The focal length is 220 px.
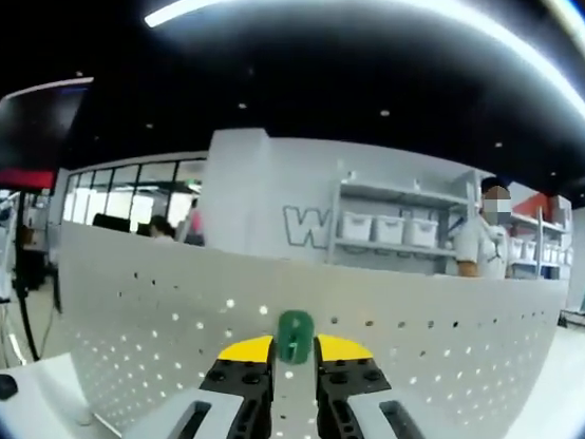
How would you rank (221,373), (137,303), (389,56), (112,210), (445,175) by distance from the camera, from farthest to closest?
(112,210)
(445,175)
(389,56)
(137,303)
(221,373)

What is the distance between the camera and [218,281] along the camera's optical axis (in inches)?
6.21

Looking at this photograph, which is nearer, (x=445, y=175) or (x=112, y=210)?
(x=445, y=175)

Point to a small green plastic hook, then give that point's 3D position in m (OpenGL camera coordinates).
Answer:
(294, 336), at (0.001, -0.081, -0.141)

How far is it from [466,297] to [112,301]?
338mm

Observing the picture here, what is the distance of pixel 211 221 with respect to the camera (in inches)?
101.39

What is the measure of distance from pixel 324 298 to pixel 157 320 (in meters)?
0.15

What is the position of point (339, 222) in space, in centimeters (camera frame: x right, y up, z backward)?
(46.1, -2.4, -216.6)

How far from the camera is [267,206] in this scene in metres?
2.75

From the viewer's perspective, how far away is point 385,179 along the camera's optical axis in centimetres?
258.2

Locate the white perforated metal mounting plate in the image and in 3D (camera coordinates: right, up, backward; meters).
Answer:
(396, 330), at (0.076, -0.081, -0.136)

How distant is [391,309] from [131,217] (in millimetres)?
4648

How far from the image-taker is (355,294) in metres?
0.14

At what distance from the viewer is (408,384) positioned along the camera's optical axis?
5.00 inches

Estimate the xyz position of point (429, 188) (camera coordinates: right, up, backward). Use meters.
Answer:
(1.745, 0.423, -2.467)

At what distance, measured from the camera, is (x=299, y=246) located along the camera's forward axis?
261.8cm

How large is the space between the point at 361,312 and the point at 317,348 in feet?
0.20

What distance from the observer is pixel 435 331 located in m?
0.13

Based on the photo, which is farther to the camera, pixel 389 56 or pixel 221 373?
pixel 389 56
